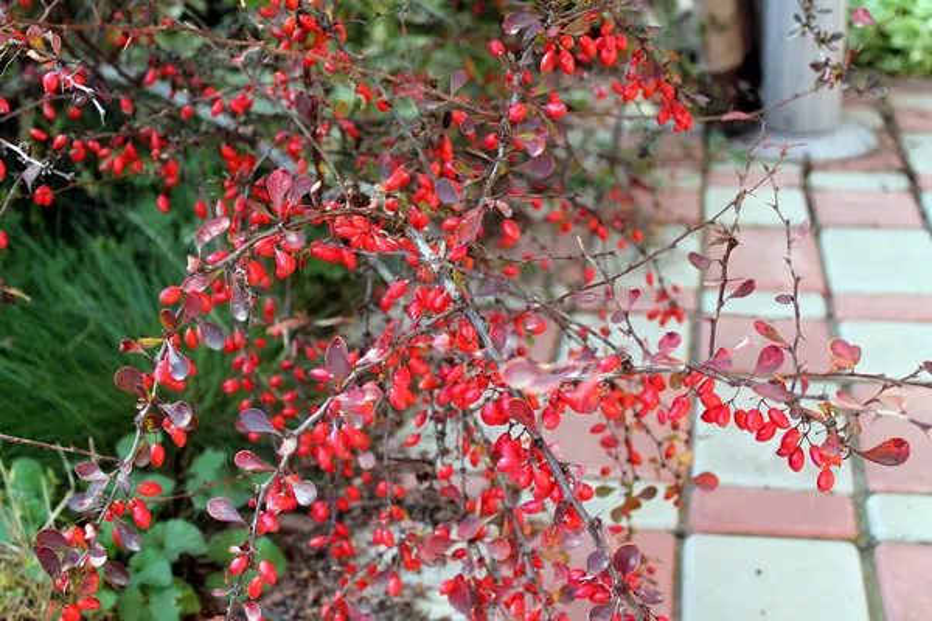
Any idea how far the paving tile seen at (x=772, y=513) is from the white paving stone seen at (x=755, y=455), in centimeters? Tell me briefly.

Straight line: 12 centimeters.

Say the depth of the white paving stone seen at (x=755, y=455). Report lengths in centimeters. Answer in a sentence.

That's 204 centimeters.

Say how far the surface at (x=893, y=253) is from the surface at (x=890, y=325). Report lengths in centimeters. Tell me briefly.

~25 centimeters

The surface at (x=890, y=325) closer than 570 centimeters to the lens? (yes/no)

Yes

